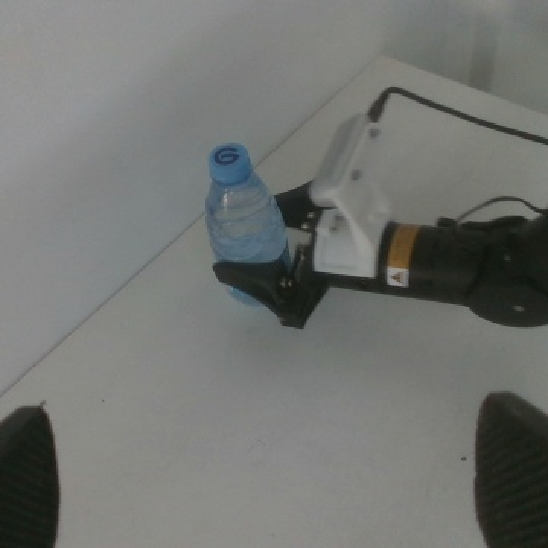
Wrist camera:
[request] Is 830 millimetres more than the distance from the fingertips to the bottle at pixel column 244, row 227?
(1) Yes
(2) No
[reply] 1
